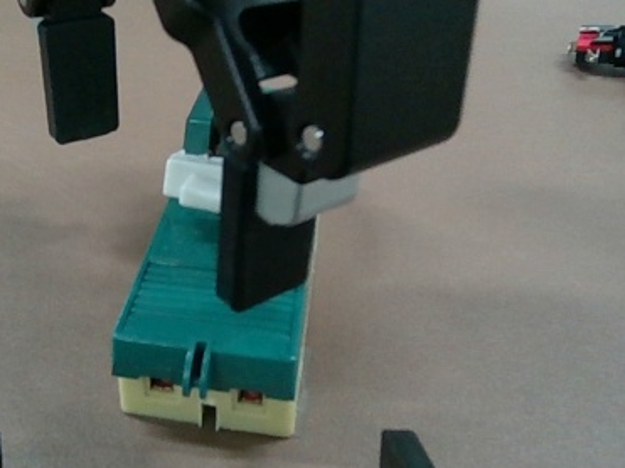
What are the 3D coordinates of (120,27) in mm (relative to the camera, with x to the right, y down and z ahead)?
(-117, -125, 383)

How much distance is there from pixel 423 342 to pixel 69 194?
0.461 feet

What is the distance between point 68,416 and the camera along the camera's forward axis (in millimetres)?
162

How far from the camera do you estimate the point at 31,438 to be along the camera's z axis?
0.156 metres

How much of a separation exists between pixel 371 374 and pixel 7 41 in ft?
0.990

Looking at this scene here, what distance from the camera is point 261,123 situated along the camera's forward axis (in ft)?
0.390

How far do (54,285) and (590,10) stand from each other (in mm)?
397

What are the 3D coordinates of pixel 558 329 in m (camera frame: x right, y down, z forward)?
(0.072, 0.028, 0.205)

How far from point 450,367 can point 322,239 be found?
0.065 metres

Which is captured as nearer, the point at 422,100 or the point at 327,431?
the point at 422,100

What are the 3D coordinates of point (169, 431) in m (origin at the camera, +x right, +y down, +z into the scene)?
(-0.036, 0.050, 0.162)

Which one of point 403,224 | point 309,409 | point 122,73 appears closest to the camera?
point 309,409

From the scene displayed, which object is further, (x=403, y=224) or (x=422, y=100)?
(x=403, y=224)

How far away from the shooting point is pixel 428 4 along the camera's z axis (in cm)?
10.7

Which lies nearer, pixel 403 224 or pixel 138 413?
pixel 138 413

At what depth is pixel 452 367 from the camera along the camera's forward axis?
188 mm

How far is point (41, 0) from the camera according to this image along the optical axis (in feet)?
0.567

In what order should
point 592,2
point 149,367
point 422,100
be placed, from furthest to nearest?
point 592,2 → point 149,367 → point 422,100

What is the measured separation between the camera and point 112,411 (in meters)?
0.165

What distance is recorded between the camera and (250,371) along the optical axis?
5.85 inches

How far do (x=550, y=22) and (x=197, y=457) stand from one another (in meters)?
0.370

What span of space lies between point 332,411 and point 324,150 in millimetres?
85

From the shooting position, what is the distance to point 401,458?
139mm
